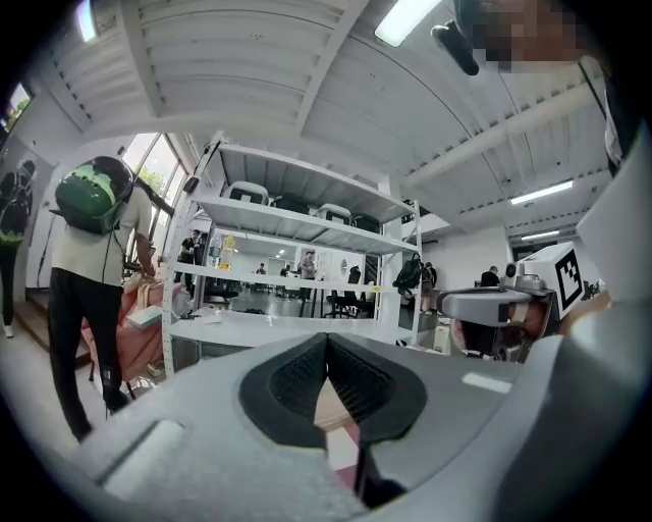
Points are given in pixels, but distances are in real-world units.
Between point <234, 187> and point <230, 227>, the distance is 0.49 m.
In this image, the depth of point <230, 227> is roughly 1.37 m.
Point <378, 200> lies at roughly 1.47 m from the camera.
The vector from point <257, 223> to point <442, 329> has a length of 2.94 m.
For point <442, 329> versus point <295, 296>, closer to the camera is point <442, 329>.
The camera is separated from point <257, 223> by 1.24 m.
